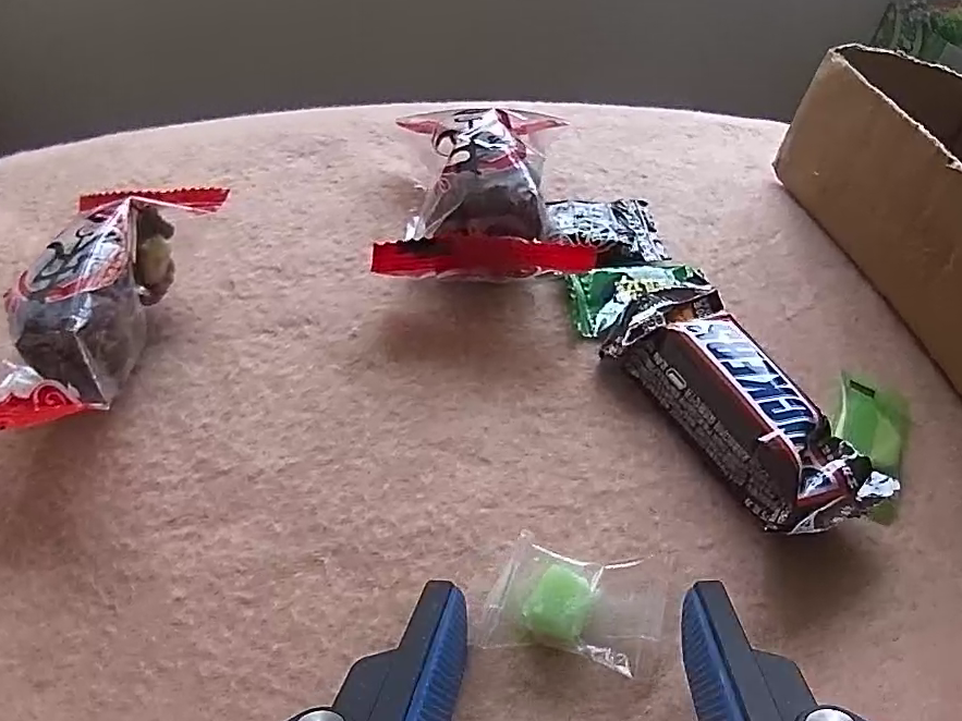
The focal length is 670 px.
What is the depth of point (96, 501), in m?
0.119
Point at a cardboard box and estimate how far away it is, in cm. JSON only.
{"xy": [916, 167], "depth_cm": 18.3}
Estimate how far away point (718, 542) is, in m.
0.149
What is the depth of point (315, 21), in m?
0.526
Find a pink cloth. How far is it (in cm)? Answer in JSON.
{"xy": [99, 530], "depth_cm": 11.5}
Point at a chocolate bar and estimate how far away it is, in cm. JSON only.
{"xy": [681, 344], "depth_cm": 16.0}
